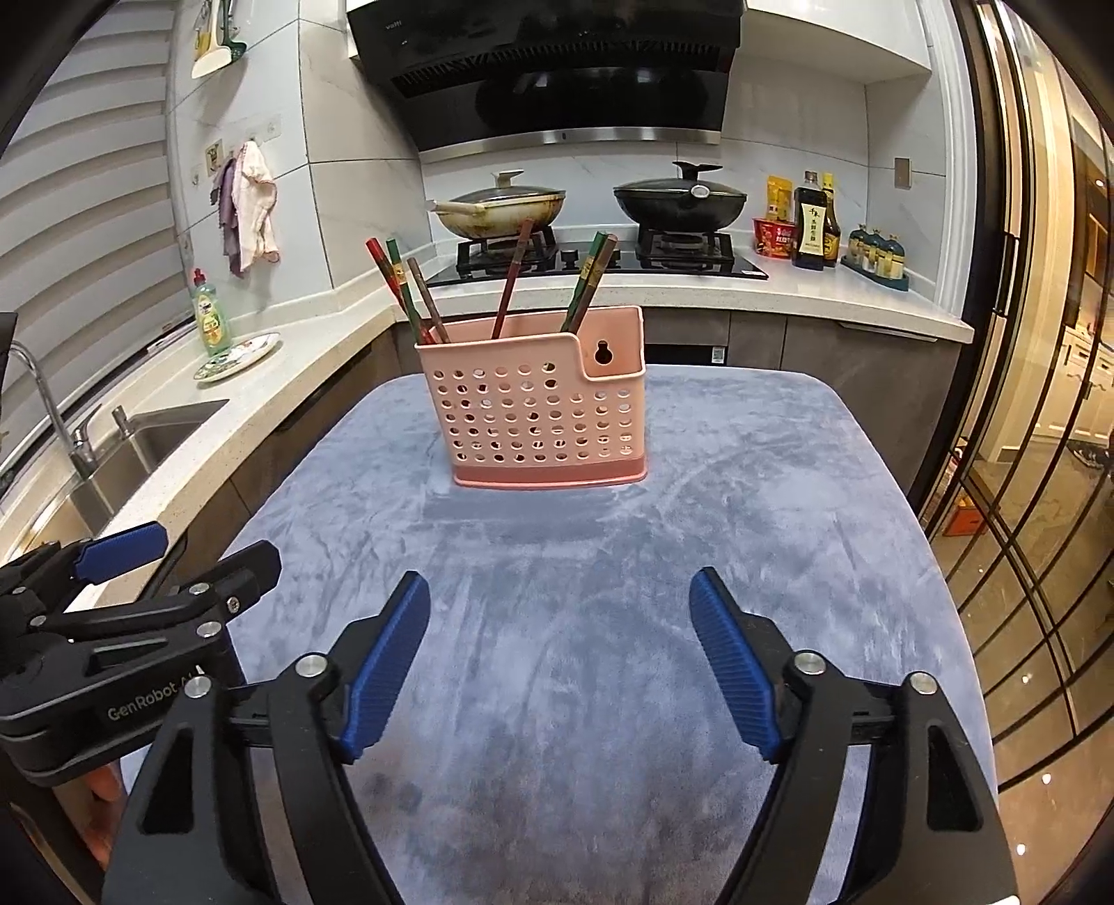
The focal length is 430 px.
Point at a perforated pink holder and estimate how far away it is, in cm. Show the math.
Pixel: (535, 406)
Edges: (435, 407), (643, 393)
Size in pixels = √((643 - 435)² + (407 - 393)²) = 208 px
True size ≈ 17.8 cm
Distance from the camera = focal length × true size / size in pixels = 430 × 17.8 / 208 = 36.8 cm
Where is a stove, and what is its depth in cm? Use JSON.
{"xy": [663, 253], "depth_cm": 90.7}
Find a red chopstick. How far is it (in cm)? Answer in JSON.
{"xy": [512, 271], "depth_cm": 32.4}
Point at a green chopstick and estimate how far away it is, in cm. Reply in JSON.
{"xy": [601, 237], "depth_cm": 26.9}
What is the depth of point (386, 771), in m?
0.196
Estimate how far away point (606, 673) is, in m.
0.244
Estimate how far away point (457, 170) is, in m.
1.084
